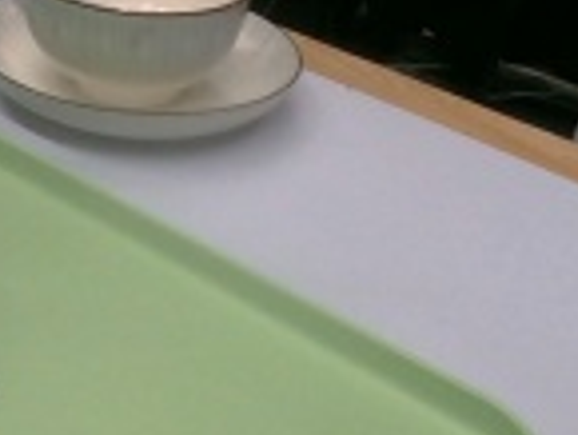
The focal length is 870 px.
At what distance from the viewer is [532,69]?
2006 mm

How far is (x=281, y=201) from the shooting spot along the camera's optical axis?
416 mm

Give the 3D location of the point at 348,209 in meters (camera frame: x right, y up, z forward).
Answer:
(0.028, 0.004, 0.420)

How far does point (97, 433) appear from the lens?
0.899ft

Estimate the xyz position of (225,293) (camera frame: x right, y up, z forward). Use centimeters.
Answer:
(-2.6, -3.0, 34.4)

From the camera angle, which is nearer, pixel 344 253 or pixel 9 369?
pixel 9 369

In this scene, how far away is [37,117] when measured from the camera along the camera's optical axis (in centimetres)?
43.9

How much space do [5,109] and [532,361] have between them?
0.281 meters

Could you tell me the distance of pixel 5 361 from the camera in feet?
0.957

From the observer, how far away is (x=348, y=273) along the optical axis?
376mm

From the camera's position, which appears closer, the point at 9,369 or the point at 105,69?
the point at 9,369

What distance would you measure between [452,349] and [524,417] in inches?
1.54

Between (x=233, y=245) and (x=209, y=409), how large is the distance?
102 millimetres

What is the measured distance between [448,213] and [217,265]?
141 mm

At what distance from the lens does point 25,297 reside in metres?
0.320

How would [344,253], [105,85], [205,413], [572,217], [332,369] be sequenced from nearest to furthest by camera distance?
1. [205,413]
2. [332,369]
3. [344,253]
4. [105,85]
5. [572,217]

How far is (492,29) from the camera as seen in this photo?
1.997 meters

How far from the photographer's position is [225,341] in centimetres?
32.1

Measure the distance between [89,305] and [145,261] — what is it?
3.6 cm

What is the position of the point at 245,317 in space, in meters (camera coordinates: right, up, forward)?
(-0.017, -0.039, 0.335)

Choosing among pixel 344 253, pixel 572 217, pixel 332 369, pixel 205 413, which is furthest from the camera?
pixel 572 217

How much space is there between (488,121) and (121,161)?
27.5cm

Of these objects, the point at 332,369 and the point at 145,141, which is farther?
the point at 145,141
